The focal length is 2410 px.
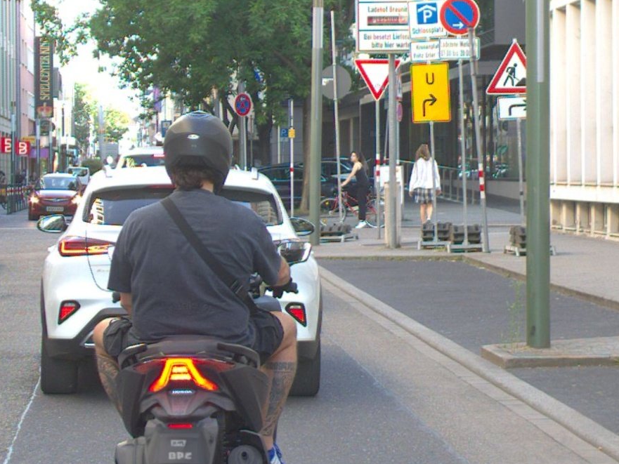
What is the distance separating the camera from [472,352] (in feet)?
63.1

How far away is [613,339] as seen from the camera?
20.2 m

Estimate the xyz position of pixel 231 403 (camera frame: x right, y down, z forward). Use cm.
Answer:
(-28, 60, 848)

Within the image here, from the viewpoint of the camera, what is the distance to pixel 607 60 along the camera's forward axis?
3888 centimetres

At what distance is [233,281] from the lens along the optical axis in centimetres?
875

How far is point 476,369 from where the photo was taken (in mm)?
18263

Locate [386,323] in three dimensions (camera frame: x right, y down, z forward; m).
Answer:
(0.74, 0.87, 22.94)

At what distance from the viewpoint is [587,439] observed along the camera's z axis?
540 inches

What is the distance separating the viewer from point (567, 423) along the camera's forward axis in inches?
571

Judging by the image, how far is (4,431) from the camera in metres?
13.6

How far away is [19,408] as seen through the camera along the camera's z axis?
48.6 ft

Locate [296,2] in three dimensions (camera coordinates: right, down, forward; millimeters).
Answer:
(-322, -5454, 57590)
